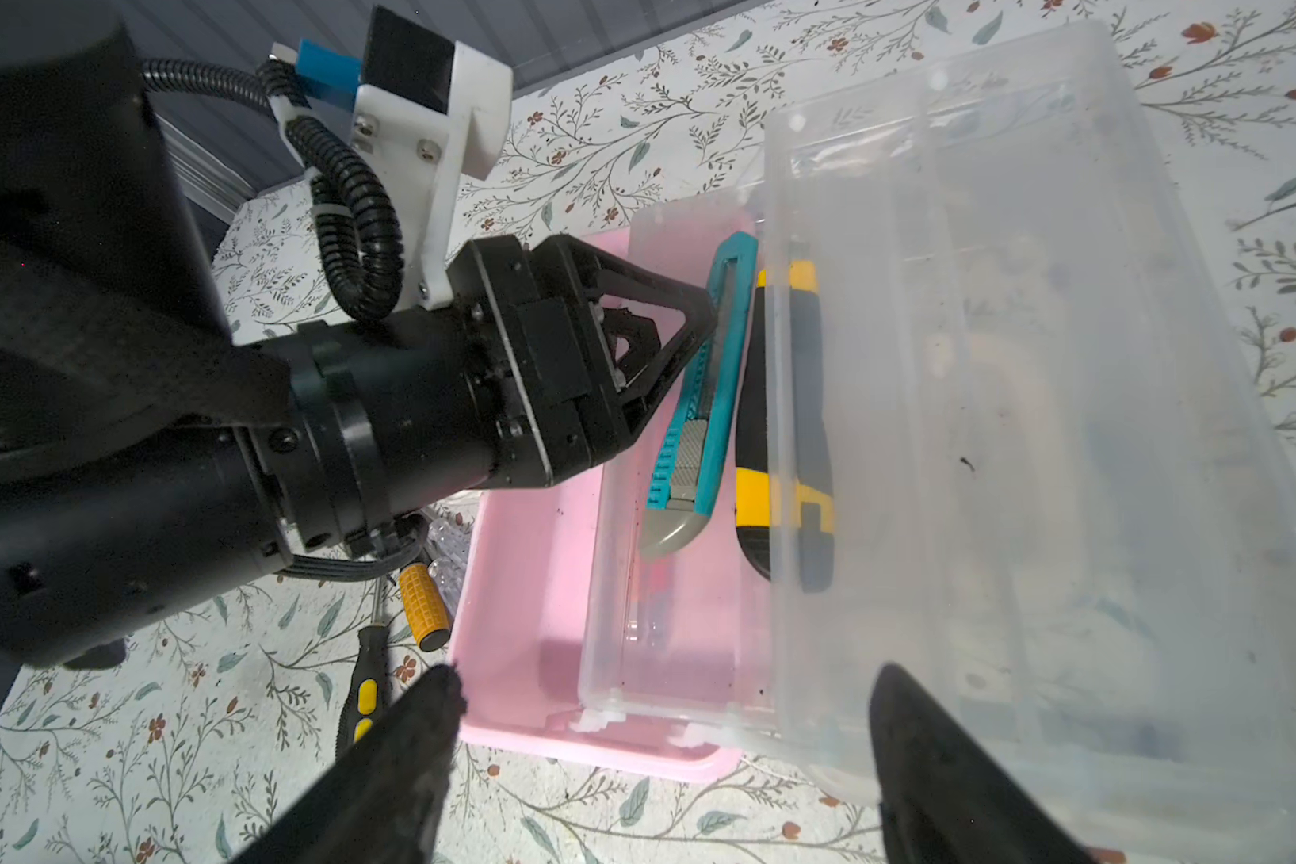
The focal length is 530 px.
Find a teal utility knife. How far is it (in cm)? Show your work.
Position in the image: (690, 460)
Endpoints: (668, 554), (744, 232)
Size in the image = sqrt((744 - 668)^2 + (554 - 232)^2) = 331 px
True size ≈ 15.7 cm
Distance = focal length * true size / size in the image = 530 * 15.7 / 331 = 25.1 cm
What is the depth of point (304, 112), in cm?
15.4
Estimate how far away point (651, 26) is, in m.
0.558
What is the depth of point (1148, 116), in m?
0.310
